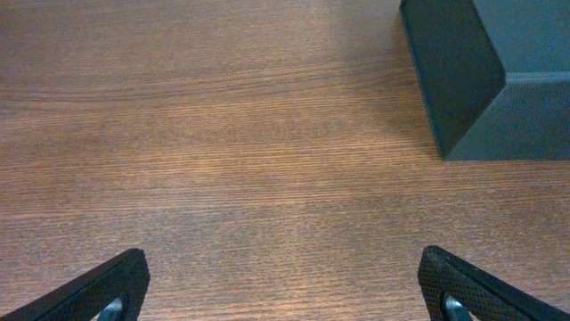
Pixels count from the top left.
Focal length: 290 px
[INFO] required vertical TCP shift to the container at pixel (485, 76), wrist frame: 4.5 cm up
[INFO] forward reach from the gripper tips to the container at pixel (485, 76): 9.1 cm
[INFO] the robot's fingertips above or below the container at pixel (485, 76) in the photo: below
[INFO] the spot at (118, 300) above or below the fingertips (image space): below
